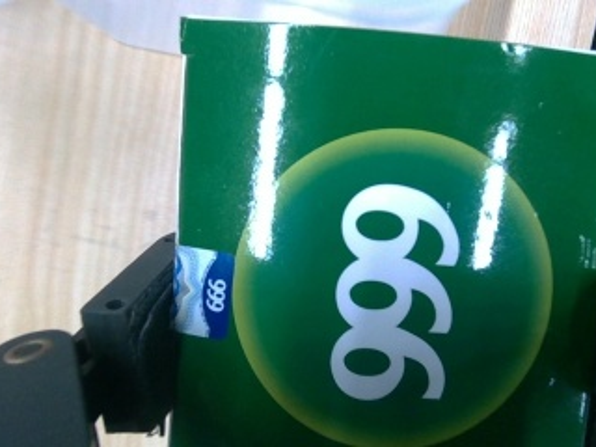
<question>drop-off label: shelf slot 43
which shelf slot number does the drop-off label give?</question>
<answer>the label says shelf slot 43.</answer>
<question>At what distance from the camera does the spot at <554, 81> appear?</question>
<answer>Maybe 66mm.</answer>
<question>How far is the spot at <542, 58> from me, looking through this camera?</question>
<answer>65mm from the camera.</answer>
<question>How far back from the lens is the glossy green box seen at <401, 243>?</question>
<answer>Looks like 70mm.</answer>
<question>The spot at <112, 21> or the spot at <421, 328>, farther from camera?</question>
<answer>Looks like the spot at <112, 21>.</answer>
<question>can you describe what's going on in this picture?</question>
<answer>a shiny green box with a big white number inside a yellow-edged circle fills most of the view, and a small blue and white sticker sits on its left edge. a black gripper part is at the lower left, next to the box. behind it is a pale wood-grain surface, with something whitish and see-through at the top.</answer>
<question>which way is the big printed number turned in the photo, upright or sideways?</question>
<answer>sideways</answer>
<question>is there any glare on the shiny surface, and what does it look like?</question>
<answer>yes, bright white streaks</answer>
